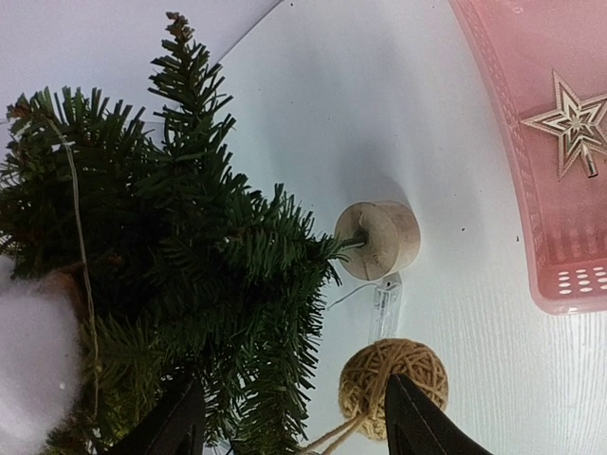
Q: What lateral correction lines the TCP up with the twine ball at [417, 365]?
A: Right: 2.1 inches
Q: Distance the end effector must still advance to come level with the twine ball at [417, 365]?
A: 1.0 inches
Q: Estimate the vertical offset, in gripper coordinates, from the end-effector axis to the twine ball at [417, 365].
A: Down: 0.8 inches
